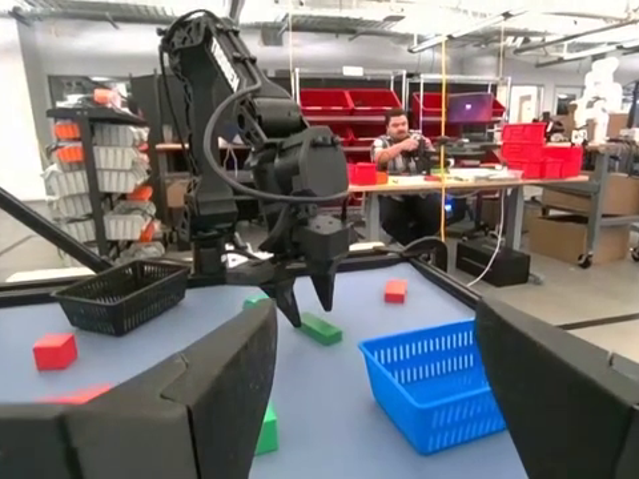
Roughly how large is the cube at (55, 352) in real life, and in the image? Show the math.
Actual size ~ 3.7 cm
Opposite edges: (55, 334), (55, 369)
Size in pixels = 369 - 334 = 35 px
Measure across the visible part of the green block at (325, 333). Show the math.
Actual size ~ 5.6 cm
Opposite edges: (302, 321), (340, 341)
Size in pixels = sqrt((340 - 302)**2 + (341 - 321)**2) = 43 px
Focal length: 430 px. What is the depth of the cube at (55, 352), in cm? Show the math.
Depth = focal length * actual size / size in pixels = 430 * 3.7 / 35 = 45.5 cm
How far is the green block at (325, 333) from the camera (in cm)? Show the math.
Depth = focal length * actual size / size in pixels = 430 * 5.6 / 43 = 56.0 cm
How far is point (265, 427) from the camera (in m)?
0.336
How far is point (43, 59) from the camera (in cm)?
446.4
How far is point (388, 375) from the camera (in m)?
0.349
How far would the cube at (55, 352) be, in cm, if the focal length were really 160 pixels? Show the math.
Depth = focal length * actual size / size in pixels = 160 * 3.7 / 35 = 16.9 cm
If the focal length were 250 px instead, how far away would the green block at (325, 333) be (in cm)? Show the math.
Depth = focal length * actual size / size in pixels = 250 * 5.6 / 43 = 32.6 cm
